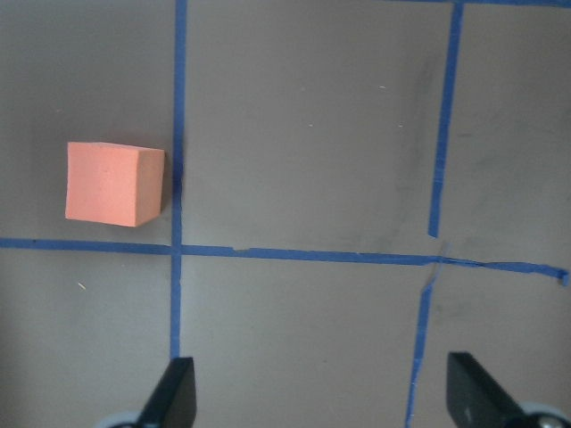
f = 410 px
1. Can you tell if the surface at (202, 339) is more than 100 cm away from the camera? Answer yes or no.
No
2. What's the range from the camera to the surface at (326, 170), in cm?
Around 38.6 cm
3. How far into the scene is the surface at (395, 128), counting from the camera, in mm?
Around 378 mm
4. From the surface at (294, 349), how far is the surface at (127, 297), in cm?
Around 17.4 cm
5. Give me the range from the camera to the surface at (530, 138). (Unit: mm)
Around 378 mm
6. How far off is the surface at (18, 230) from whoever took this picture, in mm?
Around 399 mm
